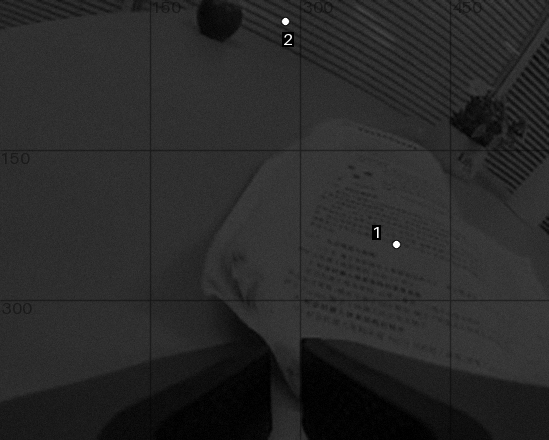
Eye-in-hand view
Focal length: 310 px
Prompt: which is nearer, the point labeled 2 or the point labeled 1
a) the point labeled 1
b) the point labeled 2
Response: a) the point labeled 1

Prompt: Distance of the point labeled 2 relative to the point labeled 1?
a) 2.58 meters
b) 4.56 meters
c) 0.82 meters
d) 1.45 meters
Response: c) 0.82 meters

